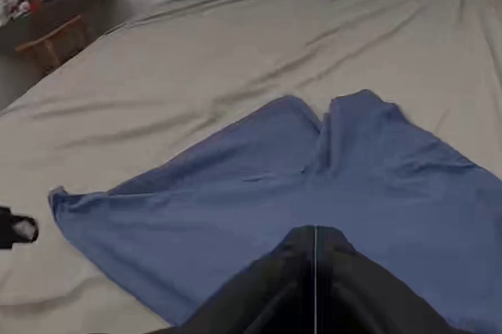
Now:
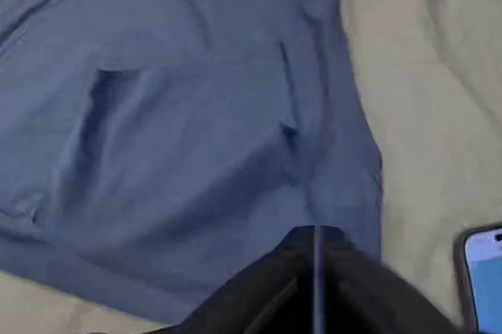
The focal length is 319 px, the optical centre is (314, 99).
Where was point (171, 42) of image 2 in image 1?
[386, 222]
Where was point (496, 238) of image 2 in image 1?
out of view
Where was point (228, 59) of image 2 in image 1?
[441, 246]
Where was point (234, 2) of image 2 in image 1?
[434, 186]
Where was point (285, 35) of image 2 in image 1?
[483, 227]
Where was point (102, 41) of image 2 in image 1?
[311, 205]
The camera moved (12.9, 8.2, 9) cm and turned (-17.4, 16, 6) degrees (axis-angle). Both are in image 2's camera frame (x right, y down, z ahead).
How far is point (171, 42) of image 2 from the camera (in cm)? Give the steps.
Same point in image 1: (386, 222)
Lens distortion: too large to triangulate
Depth by eye ≈ 28.9 cm
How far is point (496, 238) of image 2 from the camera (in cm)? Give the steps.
Same point in image 1: out of view, so can't triangulate
Depth by eye ≈ 17.3 cm
